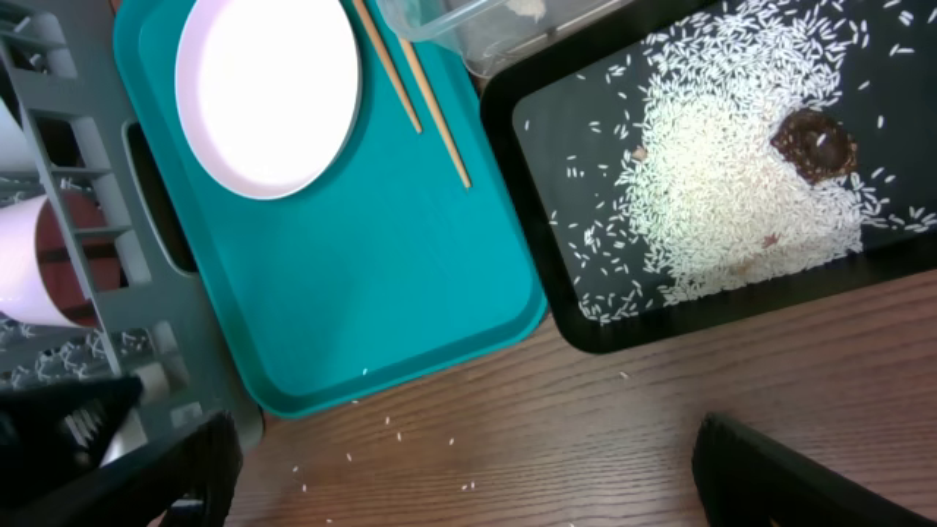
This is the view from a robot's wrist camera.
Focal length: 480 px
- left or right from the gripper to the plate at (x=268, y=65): left
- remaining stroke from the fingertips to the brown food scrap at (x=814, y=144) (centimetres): 18.9
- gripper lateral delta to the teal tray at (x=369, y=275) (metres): 0.079 to the left
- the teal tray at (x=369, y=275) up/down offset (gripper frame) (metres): 0.101 down
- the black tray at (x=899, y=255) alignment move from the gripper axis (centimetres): 23.6 to the right, 3.2 down
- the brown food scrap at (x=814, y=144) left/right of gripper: right
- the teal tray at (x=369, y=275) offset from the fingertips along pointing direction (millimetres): 277
